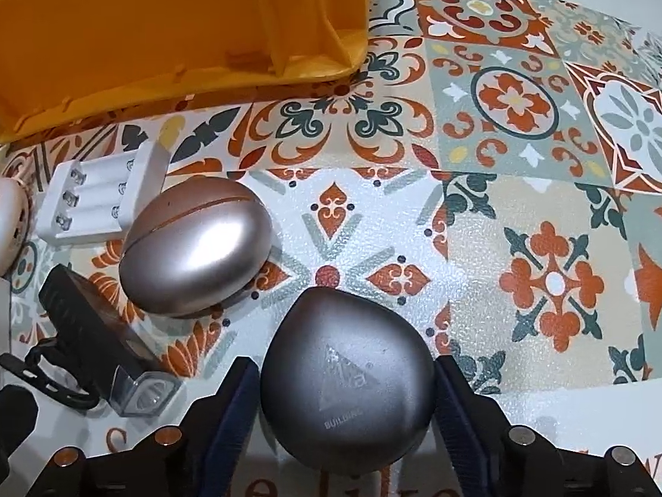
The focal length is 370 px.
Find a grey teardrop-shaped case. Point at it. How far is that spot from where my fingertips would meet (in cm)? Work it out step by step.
Where the fingertips would meet: at (345, 372), depth ≈ 12.9 cm
Grey teardrop-shaped case: at (348, 389), depth ≈ 9.9 cm
Forward = object depth - fingertip depth = 9.9 - 12.9 = -3.0 cm
Right of the fingertips ≈ 0.1 cm
Down from the fingertips ≈ -0.4 cm
Straight-line distance = √(forward² + right² + down²) = √((-3.0)² + 0.1² + (-0.4)²) = 3.0 cm
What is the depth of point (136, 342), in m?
0.122
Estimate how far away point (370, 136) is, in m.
0.161
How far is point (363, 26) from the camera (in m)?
0.163
